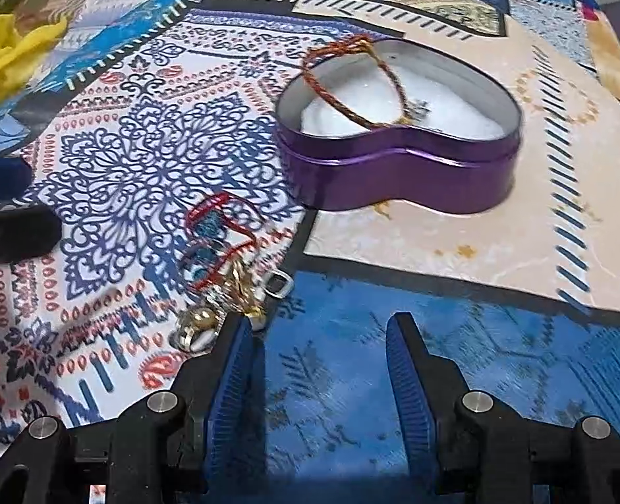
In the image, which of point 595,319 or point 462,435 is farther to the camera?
point 595,319

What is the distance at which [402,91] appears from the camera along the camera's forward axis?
0.567 ft

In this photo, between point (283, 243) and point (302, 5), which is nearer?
point (283, 243)

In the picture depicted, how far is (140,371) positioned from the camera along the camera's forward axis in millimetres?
127

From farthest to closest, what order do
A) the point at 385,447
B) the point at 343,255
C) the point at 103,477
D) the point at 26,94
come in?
the point at 26,94, the point at 343,255, the point at 385,447, the point at 103,477

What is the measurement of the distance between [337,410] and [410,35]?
24.7cm

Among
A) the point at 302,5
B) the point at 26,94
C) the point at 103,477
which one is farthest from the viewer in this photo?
the point at 302,5

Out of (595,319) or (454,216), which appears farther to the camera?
(454,216)

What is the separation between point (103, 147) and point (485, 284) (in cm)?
20.0

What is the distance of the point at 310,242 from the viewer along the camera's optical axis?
155mm

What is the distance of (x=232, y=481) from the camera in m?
0.10

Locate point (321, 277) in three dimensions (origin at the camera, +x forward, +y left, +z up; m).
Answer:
(0.144, -0.004, -0.009)

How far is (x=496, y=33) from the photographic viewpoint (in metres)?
0.25

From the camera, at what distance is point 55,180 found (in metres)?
0.17

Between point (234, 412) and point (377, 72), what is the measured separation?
0.16m

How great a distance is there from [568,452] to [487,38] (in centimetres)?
27.8

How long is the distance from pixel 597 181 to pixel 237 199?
0.545ft

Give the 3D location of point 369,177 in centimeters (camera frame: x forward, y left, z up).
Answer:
(15.0, -2.2, 2.8)

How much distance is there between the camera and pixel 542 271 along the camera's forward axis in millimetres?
128

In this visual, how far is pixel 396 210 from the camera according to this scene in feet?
0.52

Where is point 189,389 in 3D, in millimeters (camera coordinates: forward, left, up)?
(87, 27, -32)

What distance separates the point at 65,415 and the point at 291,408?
7.9 cm

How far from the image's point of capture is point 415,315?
128mm
